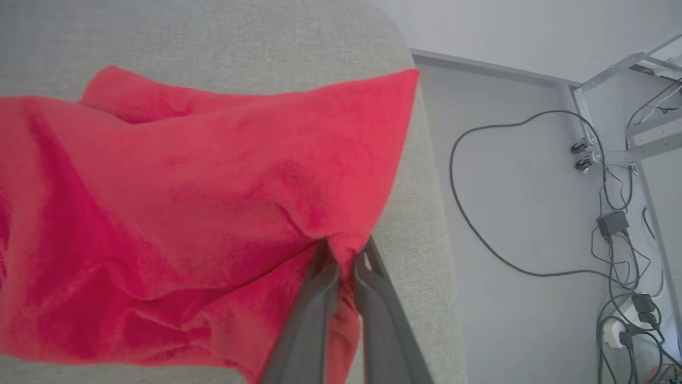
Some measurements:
[request] Guess how far the point at (475,201) is from the lens. [inches] Round it. Tell me briefly.
[reply] Close to 25 inches.
[request] how much behind the point at (594,318) is the point at (579,94)
[inches] Round it. Tell me briefly.
[reply] Something like 5 inches.
[request] Find out if the point at (481,270) is farther than 40 inches from the camera
(Y/N)
[reply] N
[request] Roughly how far is the point at (475,201) from the point at (594,318) in the actual scene, in inches? Round it. Tell me briefly.
[reply] Best guess: 18 inches.
